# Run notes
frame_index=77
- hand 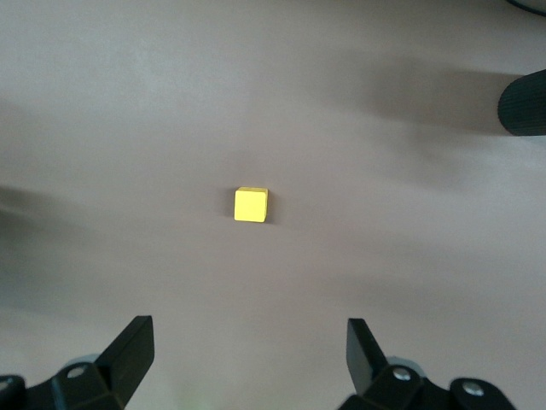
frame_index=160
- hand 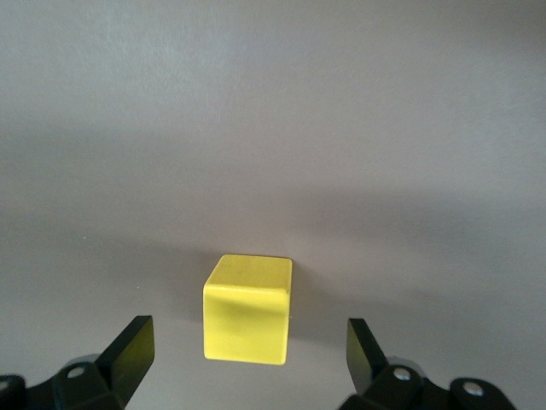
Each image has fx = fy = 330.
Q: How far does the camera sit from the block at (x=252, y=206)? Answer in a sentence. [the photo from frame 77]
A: Along the camera's viewing axis, the block at (x=252, y=206) is 53.7 centimetres out.
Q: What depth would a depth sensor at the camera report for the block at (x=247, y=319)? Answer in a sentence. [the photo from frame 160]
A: The depth of the block at (x=247, y=319) is 18.9 centimetres.
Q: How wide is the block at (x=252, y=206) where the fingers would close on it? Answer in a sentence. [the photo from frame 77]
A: The true width of the block at (x=252, y=206) is 5.4 centimetres.
